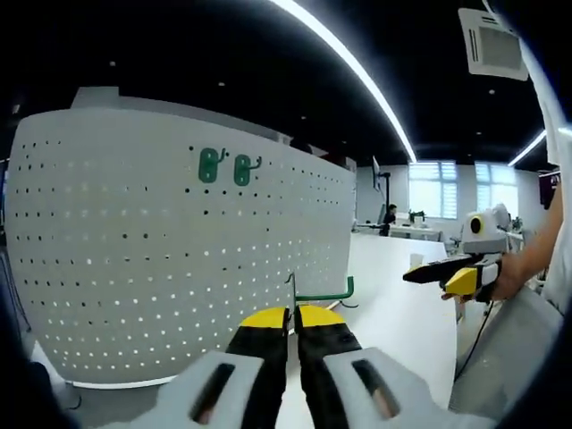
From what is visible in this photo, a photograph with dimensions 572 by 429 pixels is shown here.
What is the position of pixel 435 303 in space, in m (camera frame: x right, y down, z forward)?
(0.449, 0.259, 0.400)

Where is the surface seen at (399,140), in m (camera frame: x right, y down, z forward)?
(2.494, -1.730, 3.438)

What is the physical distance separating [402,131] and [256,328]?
389.6 centimetres

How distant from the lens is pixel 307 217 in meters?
0.363

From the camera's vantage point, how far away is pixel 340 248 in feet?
1.548

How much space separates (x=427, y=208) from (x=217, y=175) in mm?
5945

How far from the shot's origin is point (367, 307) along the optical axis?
0.453 m

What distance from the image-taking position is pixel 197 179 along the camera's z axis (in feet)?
0.678

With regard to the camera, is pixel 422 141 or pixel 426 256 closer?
pixel 426 256

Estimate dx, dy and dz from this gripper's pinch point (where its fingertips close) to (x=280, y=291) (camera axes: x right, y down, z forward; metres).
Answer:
(-0.012, 0.082, 0.198)

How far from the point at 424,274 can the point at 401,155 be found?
18.619 feet

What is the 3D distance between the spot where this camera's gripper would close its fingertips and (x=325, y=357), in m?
0.073

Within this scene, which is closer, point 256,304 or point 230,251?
point 230,251

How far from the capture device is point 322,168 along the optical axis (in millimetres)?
388

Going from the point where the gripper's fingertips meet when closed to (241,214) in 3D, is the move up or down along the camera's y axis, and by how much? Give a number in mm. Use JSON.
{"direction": "up", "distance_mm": 56}

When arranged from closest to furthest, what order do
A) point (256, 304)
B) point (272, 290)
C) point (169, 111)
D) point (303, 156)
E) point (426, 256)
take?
point (256, 304), point (272, 290), point (303, 156), point (426, 256), point (169, 111)

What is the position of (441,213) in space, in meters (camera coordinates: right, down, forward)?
(4.460, -0.147, 4.154)

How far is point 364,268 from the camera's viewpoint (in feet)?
2.665

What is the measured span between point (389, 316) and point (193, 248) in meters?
0.471

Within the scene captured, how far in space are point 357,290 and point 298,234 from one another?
14.61 inches

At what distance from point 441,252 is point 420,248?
7.63 inches

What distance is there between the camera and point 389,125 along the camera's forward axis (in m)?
3.161

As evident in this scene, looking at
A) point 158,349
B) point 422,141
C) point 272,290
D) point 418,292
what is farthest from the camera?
point 422,141

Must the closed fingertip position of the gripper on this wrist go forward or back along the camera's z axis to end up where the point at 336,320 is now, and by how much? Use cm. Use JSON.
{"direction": "back", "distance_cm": 4.5}

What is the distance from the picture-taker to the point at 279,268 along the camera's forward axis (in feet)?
1.038

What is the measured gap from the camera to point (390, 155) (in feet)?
15.386

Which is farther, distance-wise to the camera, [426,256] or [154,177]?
[426,256]
